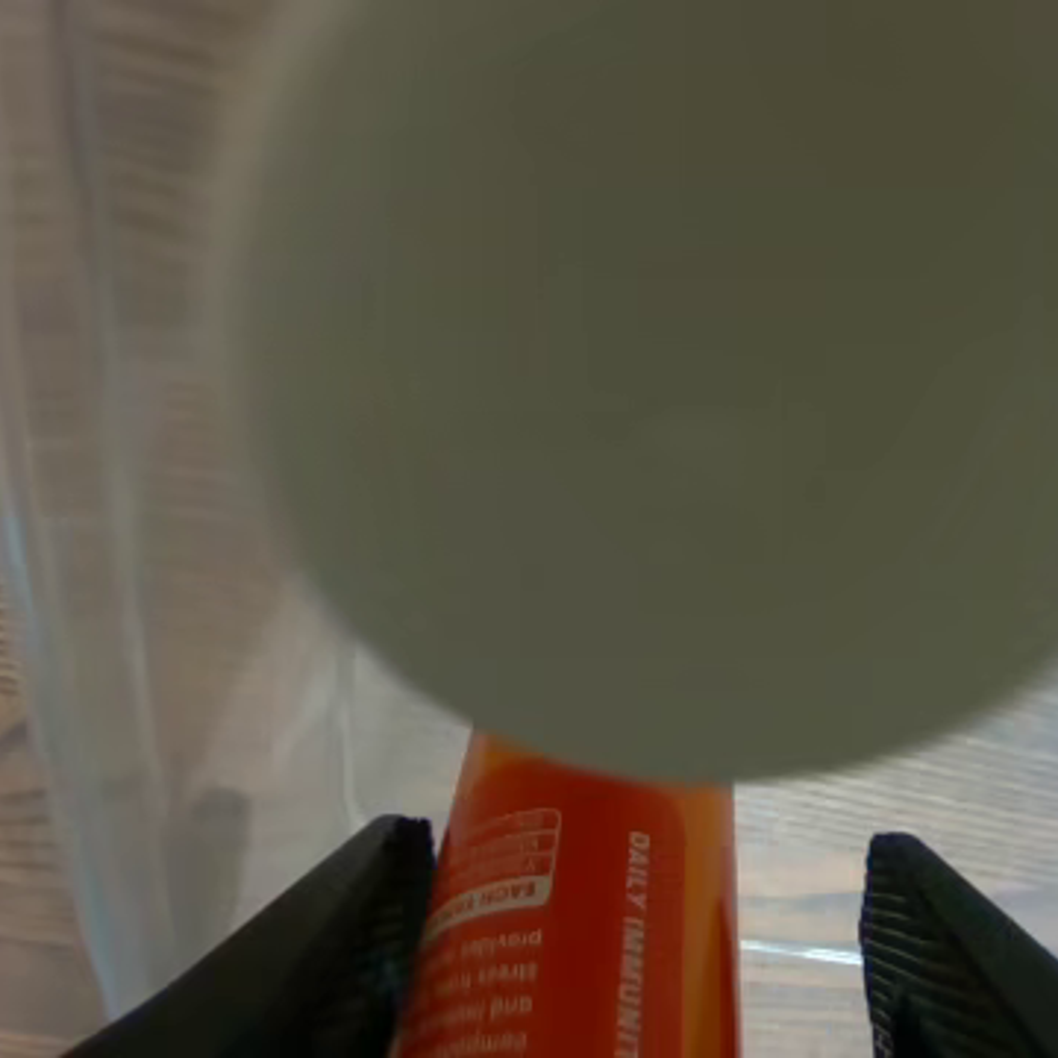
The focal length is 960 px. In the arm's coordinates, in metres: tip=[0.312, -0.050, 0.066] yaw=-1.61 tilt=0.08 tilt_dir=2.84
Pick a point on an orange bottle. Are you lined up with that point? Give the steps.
Orange bottle: pixel (577, 912)
Where the gripper would land: (648, 511)
Error right in the image ~ -0.004 m
Error up in the image ~ 0.013 m, ignoring height (the point only appears below the landing spot because of the viewpoint)
Image right, in the arm's axes = (cos(yaw), sin(yaw)) = (cos(-1.61), sin(-1.61)) = (-0.039, -0.999)
Image up, in the arm's axes = (-sin(yaw), cos(yaw)) = (0.999, -0.039)
Move = error right * image right + error up * image up = -0.004 * (-0.039, -0.999) + 0.013 * (0.999, -0.039) = (0.013, 0.003) m
New position = tip + move = (0.312, -0.050) + (0.013, 0.003) = (0.325, -0.047) m
Length of the move = sqrt(0.013**2 + 0.003**2) = 0.013 m
Lined up (within 0.02 m)? 0.013 < 0.02, so yes
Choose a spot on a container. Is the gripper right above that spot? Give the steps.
Container: pixel (54, 589)
Where the gripper would land: (648, 511)
Error right in the image ~ -0.106 m
Error up in the image ~ -0.020 m
Image right, in the arm's axes = (cos(yaw), sin(yaw)) = (cos(-1.61), sin(-1.61)) = (-0.039, -0.999)
Image up, in the arm's axes = (-sin(yaw), cos(yaw)) = (0.999, -0.039)
Move = error right * image right + error up * image up = -0.106 * (-0.039, -0.999) + (-0.020) * (0.999, -0.039) = (-0.016, 0.107) m
New position = tip + move = (0.312, -0.050) + (-0.016, 0.107) = (0.296, 0.057) m
Length of the move = sqrt((-0.016)**2 + 0.107**2) = 0.108 m
Lined up (within 0.02 m)? 0.108 >= 0.02, so no
